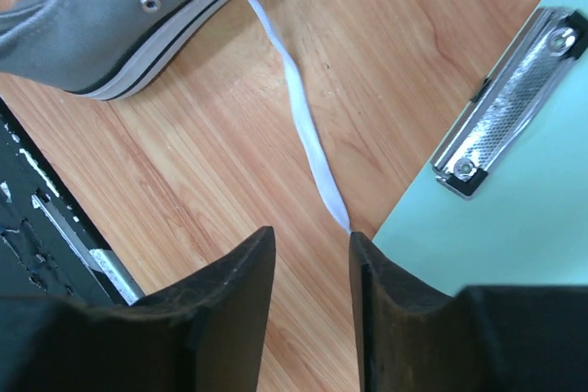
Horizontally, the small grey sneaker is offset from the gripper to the left.
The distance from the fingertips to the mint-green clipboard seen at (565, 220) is 135 millimetres.
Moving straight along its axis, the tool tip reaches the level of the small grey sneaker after 74 millimetres.
